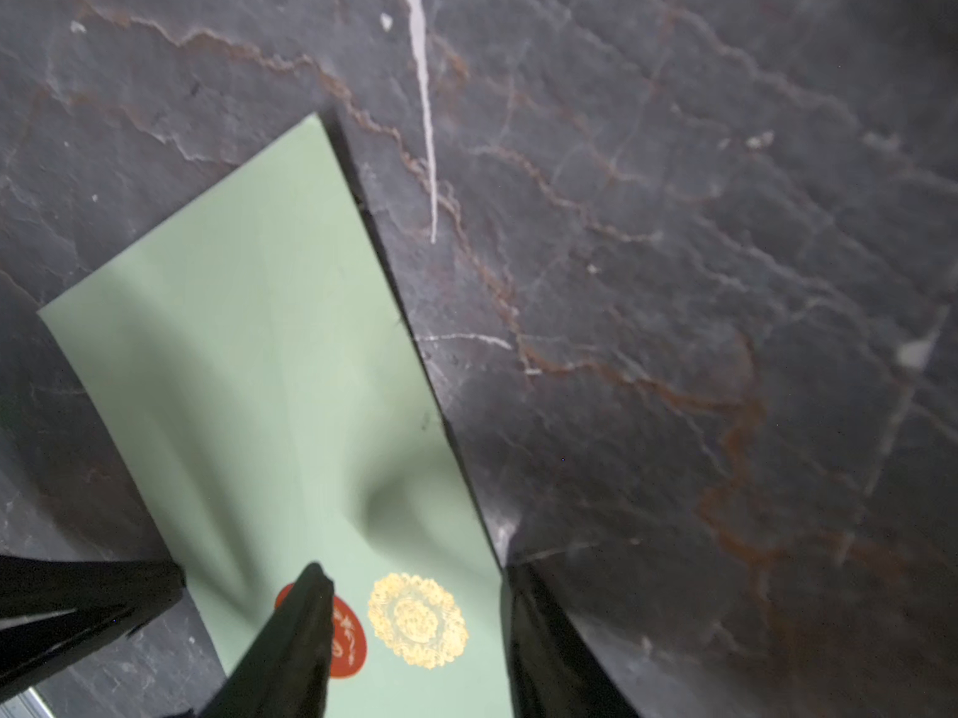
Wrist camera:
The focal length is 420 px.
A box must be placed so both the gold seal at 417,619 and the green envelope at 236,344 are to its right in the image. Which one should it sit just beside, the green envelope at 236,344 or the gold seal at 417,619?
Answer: The green envelope.
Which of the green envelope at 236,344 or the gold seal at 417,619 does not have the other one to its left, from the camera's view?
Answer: The green envelope.
